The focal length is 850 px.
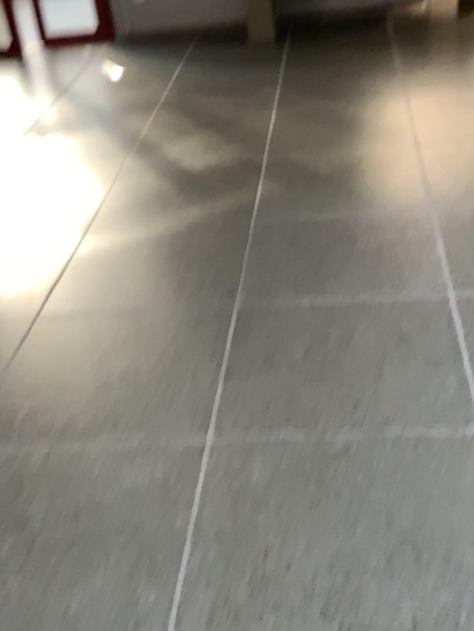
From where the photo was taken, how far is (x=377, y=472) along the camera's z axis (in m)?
2.06

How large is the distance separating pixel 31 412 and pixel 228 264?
3.16 ft

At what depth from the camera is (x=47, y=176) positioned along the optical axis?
13.5 ft

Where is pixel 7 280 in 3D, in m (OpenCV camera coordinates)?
(-0.86, -0.13, 3.20)

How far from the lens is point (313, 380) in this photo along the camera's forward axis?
2.41 metres

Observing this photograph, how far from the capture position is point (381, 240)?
10.2 ft

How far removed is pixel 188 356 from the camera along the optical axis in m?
2.60

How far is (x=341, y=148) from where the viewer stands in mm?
3984

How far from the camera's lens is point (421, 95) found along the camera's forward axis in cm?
451

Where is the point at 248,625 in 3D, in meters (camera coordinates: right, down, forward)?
(0.02, 0.62, 1.72)

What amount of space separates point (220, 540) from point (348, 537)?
286 millimetres

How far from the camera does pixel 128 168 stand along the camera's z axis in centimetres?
410

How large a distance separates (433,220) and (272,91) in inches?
80.2

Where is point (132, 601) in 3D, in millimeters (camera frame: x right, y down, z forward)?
(-219, 599, 1815)

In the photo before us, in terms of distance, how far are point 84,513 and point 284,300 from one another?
105 cm

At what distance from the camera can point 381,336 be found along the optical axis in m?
2.56
